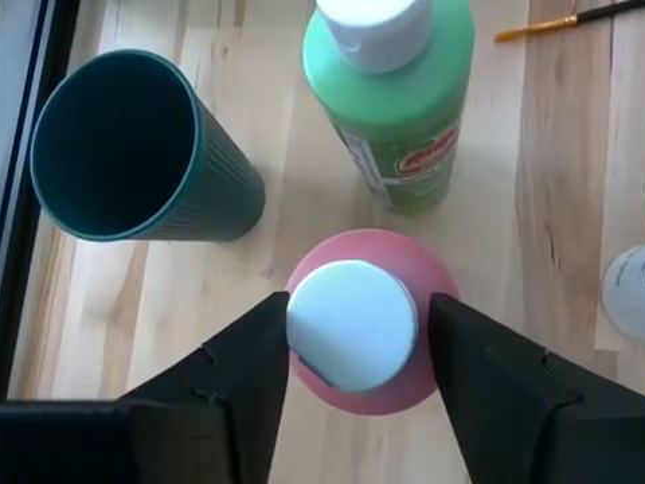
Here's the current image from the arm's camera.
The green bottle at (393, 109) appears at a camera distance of 12cm.
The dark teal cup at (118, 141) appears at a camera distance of 22cm.
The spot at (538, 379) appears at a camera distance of 7cm.
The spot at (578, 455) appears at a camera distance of 5cm.
